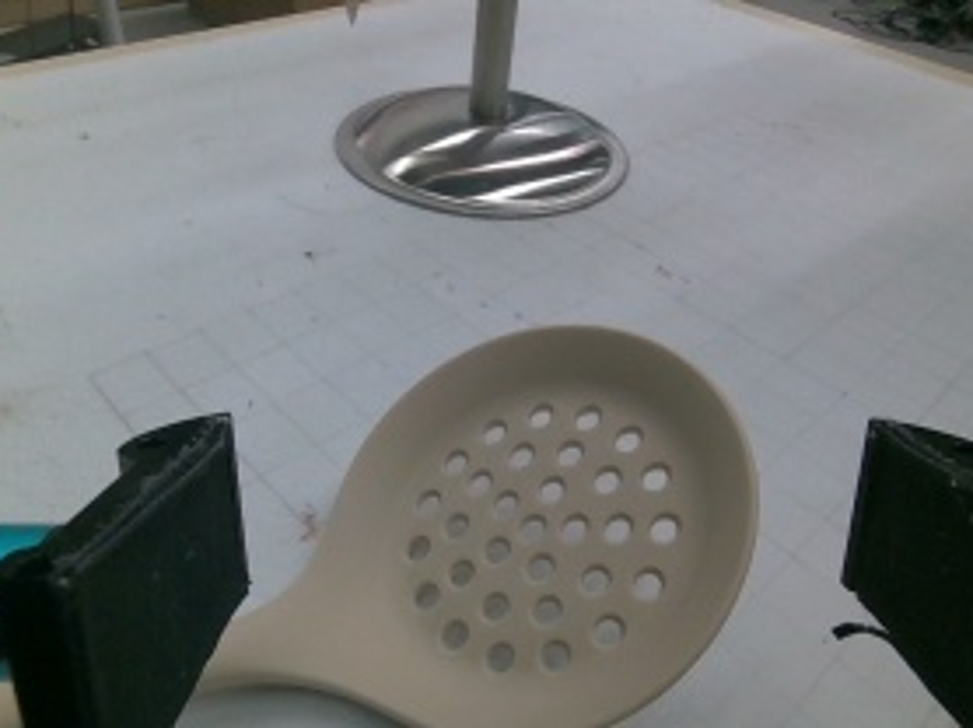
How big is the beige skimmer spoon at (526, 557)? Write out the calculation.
Physical span: about 10.2 cm
Endpoints: (404, 723), (674, 357)
Span in the image = sqrt((674 - 404)^2 + (723 - 357)^2) = 455 px
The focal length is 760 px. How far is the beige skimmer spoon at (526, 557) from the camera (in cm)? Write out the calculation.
Distance from the camera = focal length * physical span / span in the image = 760 * 10.2 / 455 = 17.0 cm
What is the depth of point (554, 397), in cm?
19.8
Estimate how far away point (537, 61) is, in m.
0.491
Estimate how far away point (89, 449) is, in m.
0.224
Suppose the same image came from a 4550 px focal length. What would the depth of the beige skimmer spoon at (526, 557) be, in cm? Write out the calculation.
Distance from the camera = focal length * physical span / span in the image = 4550 * 10.2 / 455 = 102.0 cm
